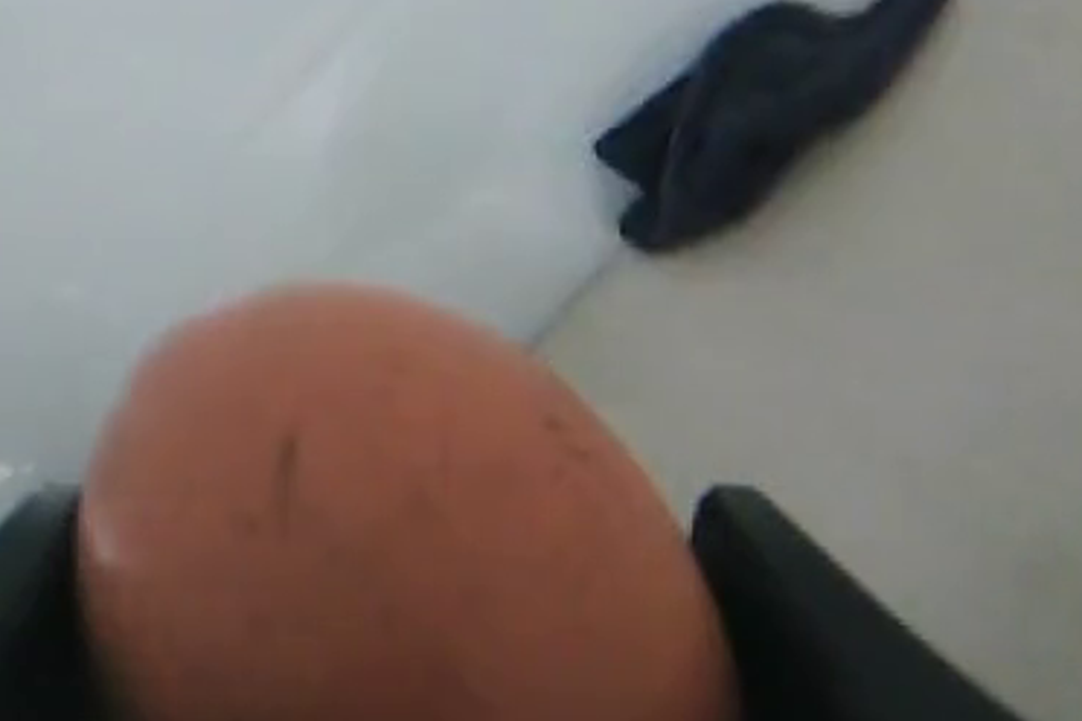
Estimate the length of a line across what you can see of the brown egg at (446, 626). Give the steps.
Physical size ≈ 4.3 cm
Edge pixels: (88, 626), (719, 626)
Size in the image = 719 - 88 = 631 px
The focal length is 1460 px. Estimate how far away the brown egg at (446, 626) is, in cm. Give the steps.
Distance from the camera = focal length · physical size / size in the image = 1460 · 4.3 / 631 = 9.9 cm
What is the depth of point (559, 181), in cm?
78.1
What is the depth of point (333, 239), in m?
0.763
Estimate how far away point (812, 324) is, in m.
0.611
